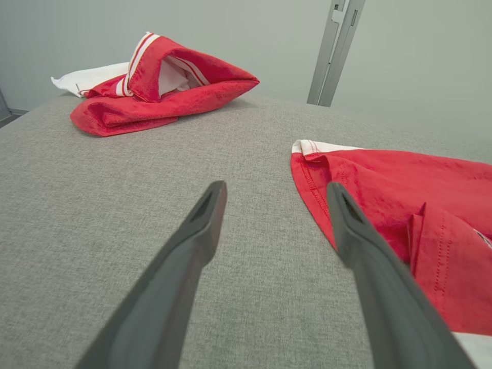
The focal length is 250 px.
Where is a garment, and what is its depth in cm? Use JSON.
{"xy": [177, 82], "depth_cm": 32.4}
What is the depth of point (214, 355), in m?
0.136
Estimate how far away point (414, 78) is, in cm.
67.8
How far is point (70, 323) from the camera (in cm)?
13.6
